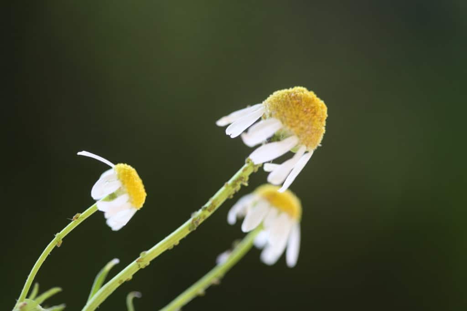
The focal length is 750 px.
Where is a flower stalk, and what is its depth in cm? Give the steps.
Position in the image: (176, 234)
Edge pixels: (83, 310), (260, 164)
Size in pixels = sqrt((260 - 83)^2 + (310 - 164)^2) = 229 px
Actual size ≈ 2.7 cm
Depth = focal length * actual size / size in pixels = 750 * 2.7 / 229 = 8.8 cm
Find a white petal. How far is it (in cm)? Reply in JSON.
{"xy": [273, 150], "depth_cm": 9.1}
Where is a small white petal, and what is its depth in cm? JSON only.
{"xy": [236, 115], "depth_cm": 9.7}
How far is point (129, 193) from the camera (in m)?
0.089
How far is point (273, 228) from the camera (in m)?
0.100
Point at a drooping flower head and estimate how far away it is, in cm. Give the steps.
Position in the image: (281, 131)
Edge pixels: (248, 146), (327, 110)
Size in pixels = sqrt((327 - 248)^2 + (146 - 110)^2) = 87 px
Actual size ≈ 1.1 cm
Depth = focal length * actual size / size in pixels = 750 * 1.1 / 87 = 9.5 cm
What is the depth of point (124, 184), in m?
0.089
